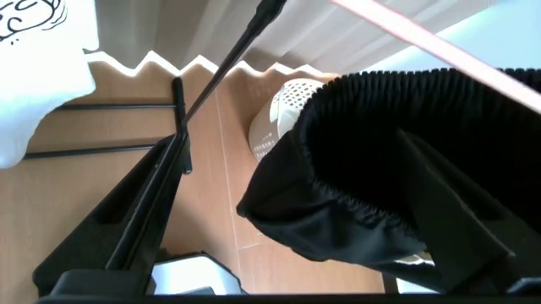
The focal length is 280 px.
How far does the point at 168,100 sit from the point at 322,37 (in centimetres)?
69.4

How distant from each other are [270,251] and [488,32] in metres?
1.256

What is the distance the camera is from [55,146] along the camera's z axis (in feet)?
3.052

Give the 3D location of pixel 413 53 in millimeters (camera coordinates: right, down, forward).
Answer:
(707, -481, 1347)

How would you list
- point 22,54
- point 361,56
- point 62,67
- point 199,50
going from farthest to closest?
point 361,56
point 199,50
point 62,67
point 22,54

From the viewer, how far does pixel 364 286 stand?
1.447 m

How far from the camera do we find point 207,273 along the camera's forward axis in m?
0.852

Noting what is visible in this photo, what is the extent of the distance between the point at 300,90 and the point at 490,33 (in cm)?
76.4

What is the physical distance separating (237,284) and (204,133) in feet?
2.037

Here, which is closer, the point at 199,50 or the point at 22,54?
the point at 22,54

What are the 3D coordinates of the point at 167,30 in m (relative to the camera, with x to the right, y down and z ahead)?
(-0.347, -0.411, 0.932)

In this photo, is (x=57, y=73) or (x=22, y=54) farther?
(x=57, y=73)

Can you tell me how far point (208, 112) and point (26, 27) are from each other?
80.4 cm

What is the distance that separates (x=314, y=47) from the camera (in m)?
1.253

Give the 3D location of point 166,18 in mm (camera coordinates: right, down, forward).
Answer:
(-326, -423, 869)

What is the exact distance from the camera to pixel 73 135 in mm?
960

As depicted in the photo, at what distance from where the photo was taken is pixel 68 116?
962mm

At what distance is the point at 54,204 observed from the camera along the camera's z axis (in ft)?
2.987

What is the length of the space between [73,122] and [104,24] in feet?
1.244

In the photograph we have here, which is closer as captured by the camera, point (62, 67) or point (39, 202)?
point (62, 67)

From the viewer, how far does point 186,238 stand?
1075 millimetres

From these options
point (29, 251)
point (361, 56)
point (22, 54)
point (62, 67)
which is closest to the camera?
point (22, 54)

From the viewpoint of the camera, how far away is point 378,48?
1.338 m
